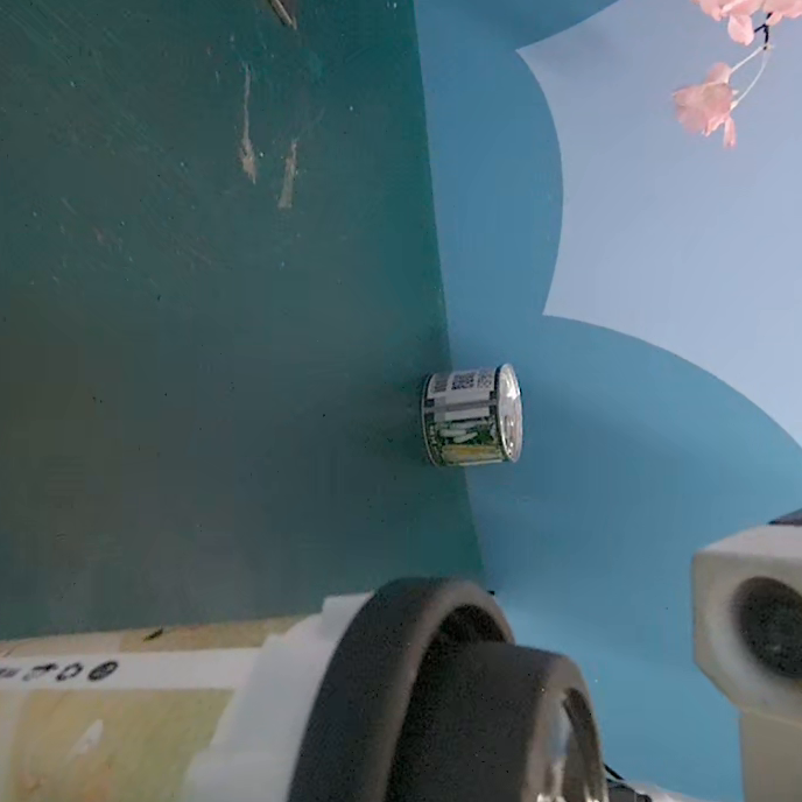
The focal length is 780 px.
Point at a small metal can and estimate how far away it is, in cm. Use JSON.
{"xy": [476, 417], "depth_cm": 55.2}
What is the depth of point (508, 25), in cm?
56.2
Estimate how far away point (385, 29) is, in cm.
52.4
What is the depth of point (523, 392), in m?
0.624
